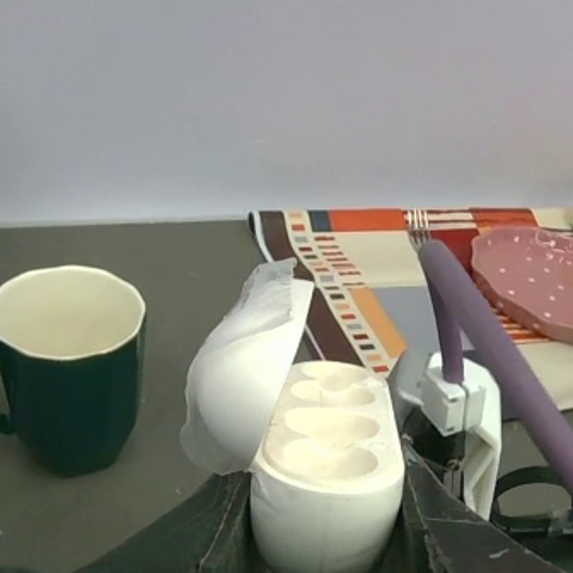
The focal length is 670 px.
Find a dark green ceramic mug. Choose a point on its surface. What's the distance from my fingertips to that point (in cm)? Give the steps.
Where the fingertips would meet: pixel (325, 457), depth ~ 14.9 cm
Dark green ceramic mug: pixel (67, 326), depth ~ 39.5 cm
Forward = object depth - fingertip depth = 39.5 - 14.9 = 24.6 cm
Right of the fingertips ~ -15.2 cm
Down from the fingertips ~ -4.6 cm
Distance = sqrt(forward**2 + right**2 + down**2) = sqrt(24.6**2 + (-15.2)**2 + (-4.6)**2) = 29.3 cm
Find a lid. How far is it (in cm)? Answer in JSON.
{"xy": [241, 365], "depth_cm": 10.0}
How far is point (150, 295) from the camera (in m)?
0.575
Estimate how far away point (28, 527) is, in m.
0.390
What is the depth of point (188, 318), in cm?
56.2
